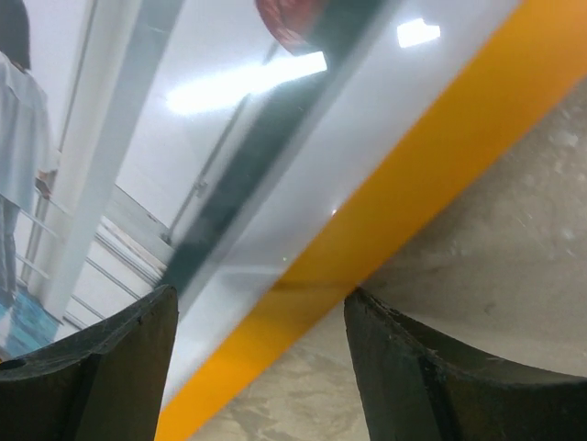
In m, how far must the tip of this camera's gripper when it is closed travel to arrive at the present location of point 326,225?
0.036

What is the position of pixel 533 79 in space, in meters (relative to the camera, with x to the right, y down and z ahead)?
(0.061, -0.036, 0.105)

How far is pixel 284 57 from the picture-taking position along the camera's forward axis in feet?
0.404

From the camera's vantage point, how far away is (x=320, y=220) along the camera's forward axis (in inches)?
5.64

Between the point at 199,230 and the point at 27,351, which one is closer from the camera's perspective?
the point at 199,230

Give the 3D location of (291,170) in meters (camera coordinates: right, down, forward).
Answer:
(-0.001, -0.017, 0.139)

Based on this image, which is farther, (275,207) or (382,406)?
(275,207)

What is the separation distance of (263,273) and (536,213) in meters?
0.095

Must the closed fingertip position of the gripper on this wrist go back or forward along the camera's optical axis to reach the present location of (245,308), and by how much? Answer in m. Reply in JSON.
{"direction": "forward", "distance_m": 0.025}

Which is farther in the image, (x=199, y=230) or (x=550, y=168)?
(x=199, y=230)

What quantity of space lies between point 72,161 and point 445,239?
15.6 cm

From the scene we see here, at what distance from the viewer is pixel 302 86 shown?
0.125m

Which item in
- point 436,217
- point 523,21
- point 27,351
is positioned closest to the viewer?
point 523,21

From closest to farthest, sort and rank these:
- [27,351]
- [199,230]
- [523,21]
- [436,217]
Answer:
[523,21], [436,217], [199,230], [27,351]

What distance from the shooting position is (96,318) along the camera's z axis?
0.215 m

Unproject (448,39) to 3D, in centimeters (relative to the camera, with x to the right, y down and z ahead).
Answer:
(4.1, -4.8, 10.8)

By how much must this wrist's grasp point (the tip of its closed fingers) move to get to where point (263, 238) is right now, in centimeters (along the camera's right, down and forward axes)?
(0.1, -2.1, 0.7)

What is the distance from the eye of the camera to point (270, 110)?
0.433ft

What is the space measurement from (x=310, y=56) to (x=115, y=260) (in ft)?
0.442

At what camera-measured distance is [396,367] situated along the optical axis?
9.3 cm

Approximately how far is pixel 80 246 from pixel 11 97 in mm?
75

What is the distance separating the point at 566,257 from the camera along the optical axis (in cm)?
12.1

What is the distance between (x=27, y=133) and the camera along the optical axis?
0.565 ft

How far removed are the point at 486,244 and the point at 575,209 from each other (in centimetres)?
2.5

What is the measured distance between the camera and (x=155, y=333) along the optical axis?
4.51 inches

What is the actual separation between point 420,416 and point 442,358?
1.2 centimetres

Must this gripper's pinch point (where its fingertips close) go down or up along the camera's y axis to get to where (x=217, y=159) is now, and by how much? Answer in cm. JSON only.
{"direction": "up", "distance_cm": 5.1}
